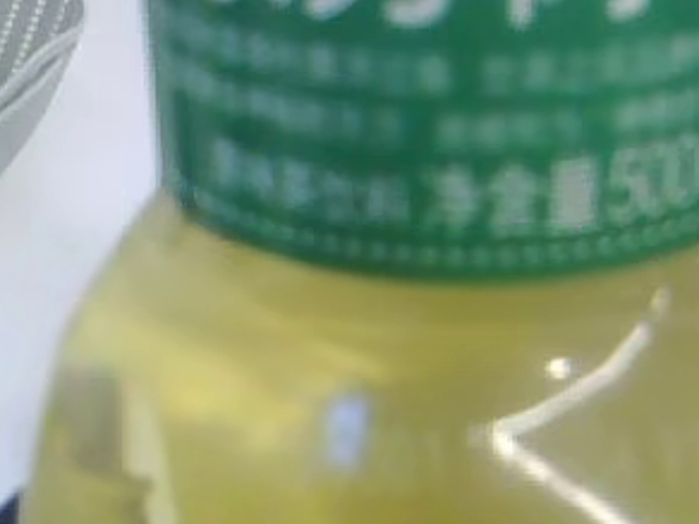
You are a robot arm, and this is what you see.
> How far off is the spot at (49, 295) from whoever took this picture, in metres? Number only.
0.526
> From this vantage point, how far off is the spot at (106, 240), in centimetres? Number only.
56.2
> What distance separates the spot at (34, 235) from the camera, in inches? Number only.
21.6
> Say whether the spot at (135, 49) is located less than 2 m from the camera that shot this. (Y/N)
Y.
